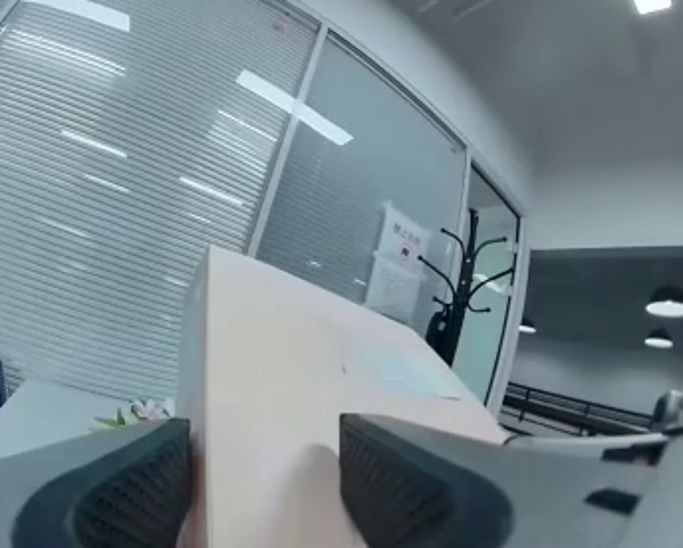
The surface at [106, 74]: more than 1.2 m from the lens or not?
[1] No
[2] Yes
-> 1
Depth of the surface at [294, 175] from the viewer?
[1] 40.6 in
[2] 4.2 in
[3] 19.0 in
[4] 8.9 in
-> 1
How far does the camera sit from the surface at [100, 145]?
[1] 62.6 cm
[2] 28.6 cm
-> 1
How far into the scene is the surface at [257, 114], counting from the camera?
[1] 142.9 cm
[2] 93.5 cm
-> 2
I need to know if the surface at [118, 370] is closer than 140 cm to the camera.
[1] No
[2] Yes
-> 2
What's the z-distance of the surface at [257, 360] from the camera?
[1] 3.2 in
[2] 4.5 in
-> 2
